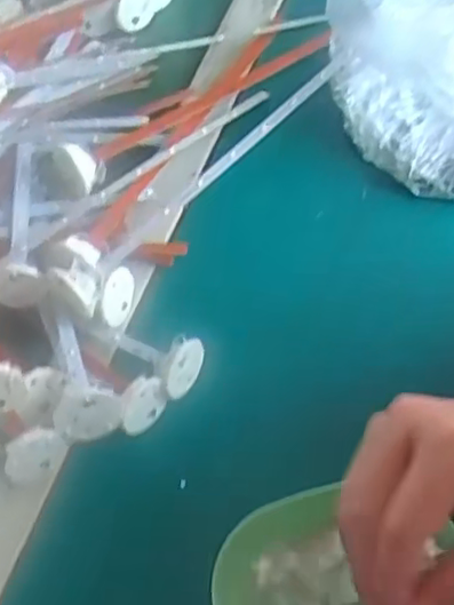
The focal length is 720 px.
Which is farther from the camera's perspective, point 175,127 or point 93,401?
point 175,127

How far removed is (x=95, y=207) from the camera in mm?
507

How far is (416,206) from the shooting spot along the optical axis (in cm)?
53.3

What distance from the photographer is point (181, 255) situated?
0.51m

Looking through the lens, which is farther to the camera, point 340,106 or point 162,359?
point 340,106

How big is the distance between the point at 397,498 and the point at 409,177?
0.31m

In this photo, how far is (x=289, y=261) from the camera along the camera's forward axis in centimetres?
52.6

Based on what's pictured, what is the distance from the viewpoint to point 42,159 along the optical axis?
0.54 metres

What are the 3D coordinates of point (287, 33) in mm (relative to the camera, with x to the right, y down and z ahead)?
(49, -212, 606)

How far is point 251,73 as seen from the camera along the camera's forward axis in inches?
22.75

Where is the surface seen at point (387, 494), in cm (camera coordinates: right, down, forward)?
(6.4, 7.7, 27.8)

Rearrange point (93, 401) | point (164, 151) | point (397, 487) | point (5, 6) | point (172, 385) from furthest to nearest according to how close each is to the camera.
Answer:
point (5, 6)
point (164, 151)
point (172, 385)
point (93, 401)
point (397, 487)

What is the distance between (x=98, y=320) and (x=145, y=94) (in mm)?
195

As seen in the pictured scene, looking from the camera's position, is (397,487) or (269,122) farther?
(269,122)

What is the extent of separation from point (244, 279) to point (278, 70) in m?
0.18

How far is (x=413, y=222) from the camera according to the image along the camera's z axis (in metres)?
0.53

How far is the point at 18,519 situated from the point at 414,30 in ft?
1.49

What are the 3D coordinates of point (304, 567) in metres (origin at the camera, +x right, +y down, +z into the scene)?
(0.045, 0.153, 0.399)

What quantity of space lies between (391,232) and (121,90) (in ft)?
0.77

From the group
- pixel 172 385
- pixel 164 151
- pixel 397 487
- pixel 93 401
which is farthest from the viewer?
pixel 164 151

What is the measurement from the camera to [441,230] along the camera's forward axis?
0.53m

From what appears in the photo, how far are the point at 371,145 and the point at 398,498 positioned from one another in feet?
1.10

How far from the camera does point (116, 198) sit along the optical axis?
51.2 centimetres
